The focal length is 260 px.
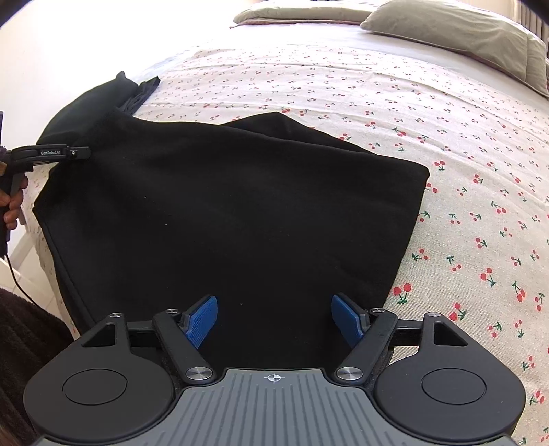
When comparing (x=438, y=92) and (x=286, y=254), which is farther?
(x=438, y=92)

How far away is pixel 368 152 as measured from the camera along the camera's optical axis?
230 mm

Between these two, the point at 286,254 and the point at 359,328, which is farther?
the point at 286,254

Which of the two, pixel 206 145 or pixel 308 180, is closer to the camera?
pixel 308 180

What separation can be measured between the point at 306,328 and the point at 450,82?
532mm

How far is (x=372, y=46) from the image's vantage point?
508 mm

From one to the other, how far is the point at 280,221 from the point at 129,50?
1677 mm

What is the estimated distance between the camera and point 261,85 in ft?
1.355

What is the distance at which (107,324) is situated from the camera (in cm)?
7.7

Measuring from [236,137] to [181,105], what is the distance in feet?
0.858

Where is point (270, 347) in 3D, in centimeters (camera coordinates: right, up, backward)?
(-0.3, -6.6, -14.4)

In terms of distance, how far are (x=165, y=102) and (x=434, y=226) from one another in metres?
0.541

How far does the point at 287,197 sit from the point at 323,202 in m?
0.031

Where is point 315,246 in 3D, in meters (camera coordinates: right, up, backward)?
(0.029, -0.007, -0.187)

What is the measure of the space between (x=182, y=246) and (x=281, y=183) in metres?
0.102

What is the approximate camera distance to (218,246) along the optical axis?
200mm

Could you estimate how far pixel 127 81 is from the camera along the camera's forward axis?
1.691 feet

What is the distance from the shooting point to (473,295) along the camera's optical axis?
14.4cm

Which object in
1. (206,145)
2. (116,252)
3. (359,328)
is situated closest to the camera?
(359,328)

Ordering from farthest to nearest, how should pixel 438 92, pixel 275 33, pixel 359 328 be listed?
pixel 275 33
pixel 438 92
pixel 359 328

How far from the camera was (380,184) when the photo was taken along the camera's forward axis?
0.205m

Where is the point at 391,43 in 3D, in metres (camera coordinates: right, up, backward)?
(0.342, 0.576, -0.533)

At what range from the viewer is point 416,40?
0.545 meters
